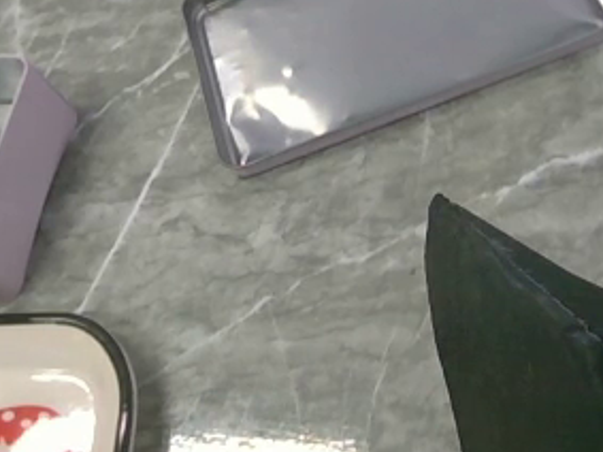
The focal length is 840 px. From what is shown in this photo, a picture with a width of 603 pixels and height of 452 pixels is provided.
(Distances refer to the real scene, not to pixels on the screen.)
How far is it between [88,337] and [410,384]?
0.136 metres

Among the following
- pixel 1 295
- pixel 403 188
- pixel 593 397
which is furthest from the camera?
pixel 1 295

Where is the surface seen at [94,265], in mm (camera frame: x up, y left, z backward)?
(-19, 100, -401)

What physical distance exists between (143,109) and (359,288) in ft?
0.504

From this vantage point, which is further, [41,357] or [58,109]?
[58,109]

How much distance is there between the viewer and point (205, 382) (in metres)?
0.363

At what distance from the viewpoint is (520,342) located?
105 mm

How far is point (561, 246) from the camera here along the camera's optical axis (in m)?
0.343

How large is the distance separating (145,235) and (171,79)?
88mm

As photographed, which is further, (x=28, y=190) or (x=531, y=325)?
(x=28, y=190)

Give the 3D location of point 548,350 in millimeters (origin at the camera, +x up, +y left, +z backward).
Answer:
(-13, -27, -96)

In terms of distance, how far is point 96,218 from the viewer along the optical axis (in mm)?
411

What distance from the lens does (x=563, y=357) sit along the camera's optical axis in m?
0.092

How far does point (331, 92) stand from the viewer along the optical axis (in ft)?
1.316

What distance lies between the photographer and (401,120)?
0.384 m

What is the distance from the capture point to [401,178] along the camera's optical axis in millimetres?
374

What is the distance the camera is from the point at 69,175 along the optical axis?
427mm

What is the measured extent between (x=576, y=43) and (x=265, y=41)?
0.490ft

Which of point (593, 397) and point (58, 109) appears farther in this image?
point (58, 109)

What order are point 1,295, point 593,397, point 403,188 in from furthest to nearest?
point 1,295 > point 403,188 > point 593,397

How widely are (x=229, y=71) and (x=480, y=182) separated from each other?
5.55 inches

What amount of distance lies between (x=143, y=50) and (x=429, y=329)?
0.715 ft

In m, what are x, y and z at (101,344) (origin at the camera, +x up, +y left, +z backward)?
(-0.050, 0.086, -0.360)
